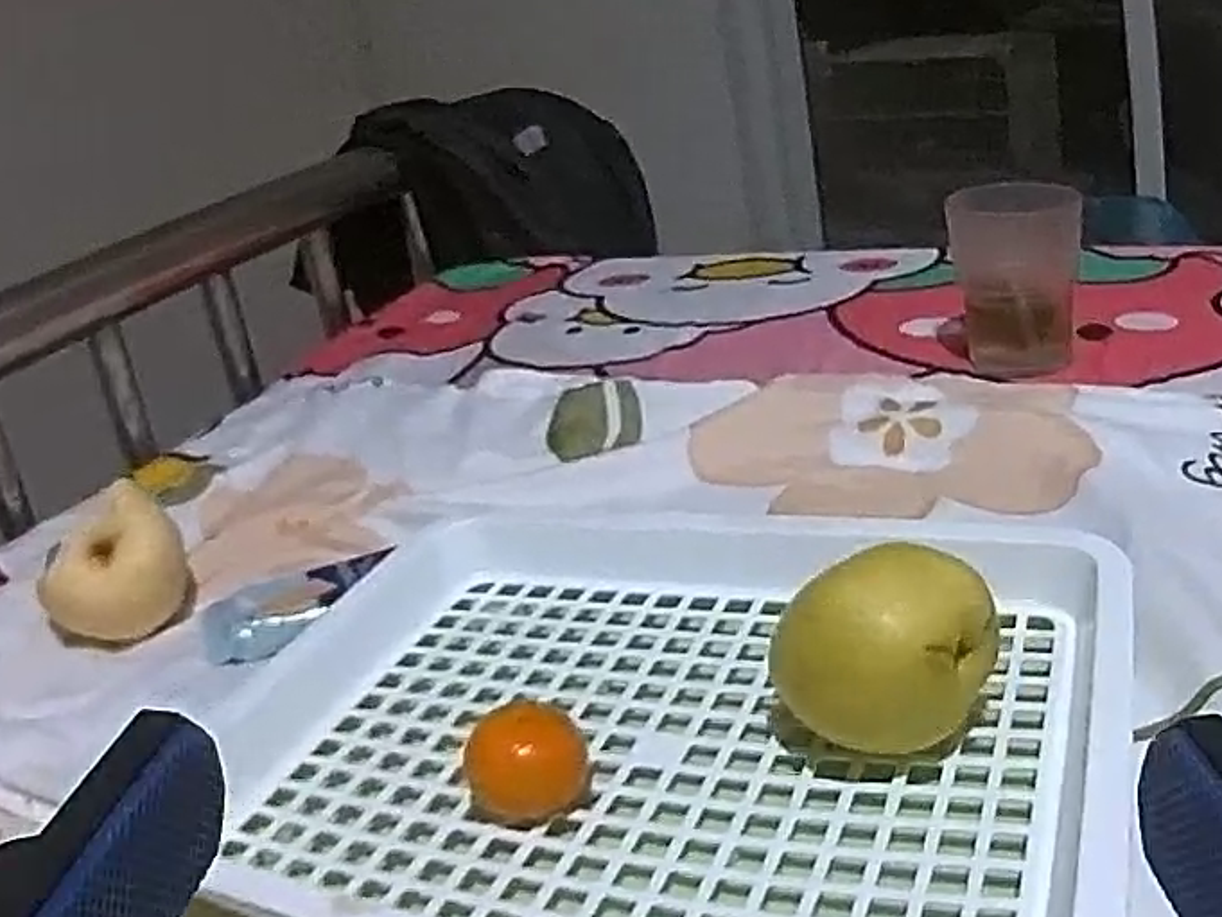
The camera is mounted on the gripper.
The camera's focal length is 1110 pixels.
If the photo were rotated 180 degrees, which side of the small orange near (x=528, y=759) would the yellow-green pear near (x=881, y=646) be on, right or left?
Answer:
left
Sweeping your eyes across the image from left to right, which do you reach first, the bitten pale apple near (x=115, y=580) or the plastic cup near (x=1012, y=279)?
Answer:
the bitten pale apple
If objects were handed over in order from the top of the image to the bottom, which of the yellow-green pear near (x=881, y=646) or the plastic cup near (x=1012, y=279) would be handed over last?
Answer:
the yellow-green pear
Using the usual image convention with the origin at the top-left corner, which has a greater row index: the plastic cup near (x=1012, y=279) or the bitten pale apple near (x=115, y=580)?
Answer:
the bitten pale apple
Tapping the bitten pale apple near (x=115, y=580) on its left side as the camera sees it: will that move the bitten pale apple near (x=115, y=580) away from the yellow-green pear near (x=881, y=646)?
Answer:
no
